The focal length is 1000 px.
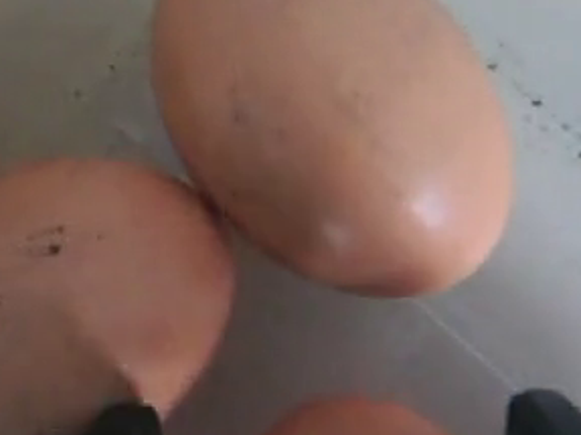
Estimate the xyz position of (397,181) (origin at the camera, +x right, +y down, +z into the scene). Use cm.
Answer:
(1.3, -0.5, 12.3)

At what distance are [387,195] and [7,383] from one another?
0.164ft

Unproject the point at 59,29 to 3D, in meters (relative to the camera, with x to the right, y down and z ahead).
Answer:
(-0.038, -0.031, 0.165)

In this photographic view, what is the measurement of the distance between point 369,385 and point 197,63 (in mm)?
66

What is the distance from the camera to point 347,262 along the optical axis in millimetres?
125

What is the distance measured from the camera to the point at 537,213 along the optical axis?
6.53 inches

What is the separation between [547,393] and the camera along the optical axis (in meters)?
0.117

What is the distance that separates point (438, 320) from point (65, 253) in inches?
2.72

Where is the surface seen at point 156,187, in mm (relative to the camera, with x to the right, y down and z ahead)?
(-17, -4, 130)

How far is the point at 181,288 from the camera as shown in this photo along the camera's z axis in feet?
0.404

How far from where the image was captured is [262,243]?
0.429ft

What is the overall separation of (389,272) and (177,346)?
2.8 cm

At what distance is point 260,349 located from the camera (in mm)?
164

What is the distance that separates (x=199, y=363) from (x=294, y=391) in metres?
0.040

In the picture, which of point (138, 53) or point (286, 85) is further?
point (138, 53)

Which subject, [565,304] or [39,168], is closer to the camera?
[39,168]

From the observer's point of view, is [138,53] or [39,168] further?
[138,53]

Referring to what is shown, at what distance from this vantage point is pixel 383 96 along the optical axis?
0.405 feet

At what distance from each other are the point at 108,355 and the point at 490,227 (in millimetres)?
52

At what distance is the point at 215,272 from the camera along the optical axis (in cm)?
12.8

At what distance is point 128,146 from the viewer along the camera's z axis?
16.4 centimetres
